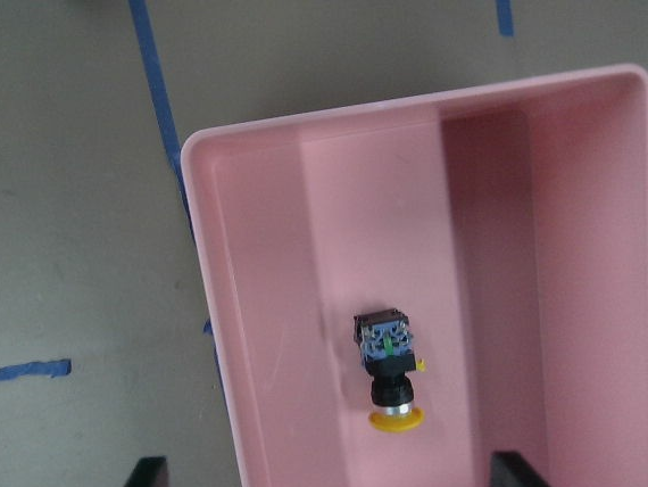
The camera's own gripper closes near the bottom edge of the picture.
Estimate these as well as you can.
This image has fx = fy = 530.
<question>Along the tool's pointing axis, how far past the tip is the bin at pixel 217,319?</question>
<answer>11.1cm</answer>
<question>Could you tell me how far to the left or right the bin at pixel 217,319 is from the fingers?</question>
<answer>left 4.8cm</answer>
<question>How far is the bin at pixel 217,319 from the tool's pointing line, up or down, in the wrist camera image?</question>
<answer>up 2.4cm</answer>
